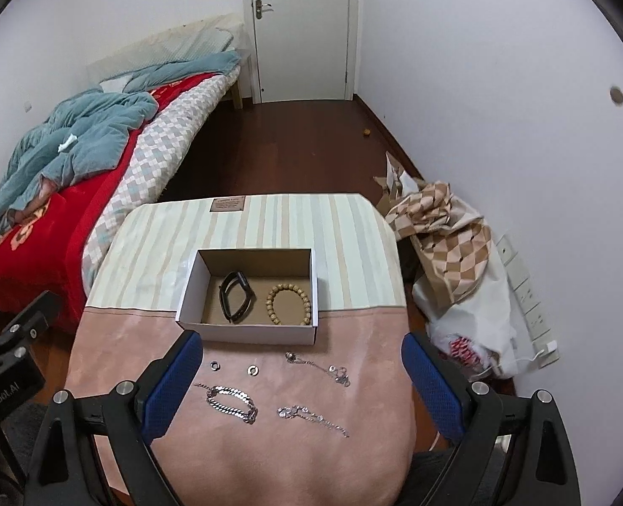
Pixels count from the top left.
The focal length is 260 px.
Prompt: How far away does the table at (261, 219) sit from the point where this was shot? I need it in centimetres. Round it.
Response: 51

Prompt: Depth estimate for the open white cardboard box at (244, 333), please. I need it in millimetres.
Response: 319

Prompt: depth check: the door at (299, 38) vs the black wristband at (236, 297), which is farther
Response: door

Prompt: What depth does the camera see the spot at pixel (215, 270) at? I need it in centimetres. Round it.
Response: 41

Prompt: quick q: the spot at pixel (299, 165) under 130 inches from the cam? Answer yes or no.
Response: yes

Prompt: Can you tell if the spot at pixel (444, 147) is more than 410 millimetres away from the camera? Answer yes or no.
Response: yes

